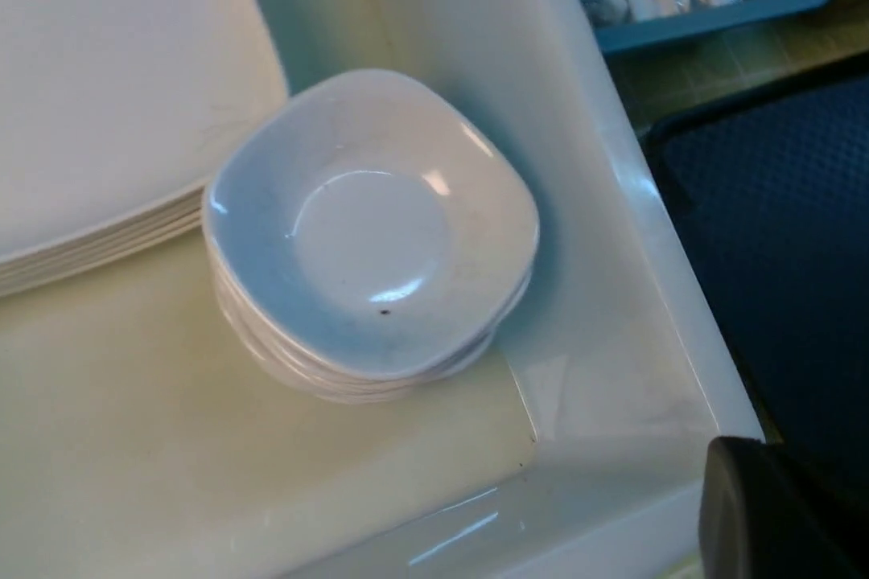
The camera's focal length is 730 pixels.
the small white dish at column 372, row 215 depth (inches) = 13
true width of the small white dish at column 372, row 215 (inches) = 5
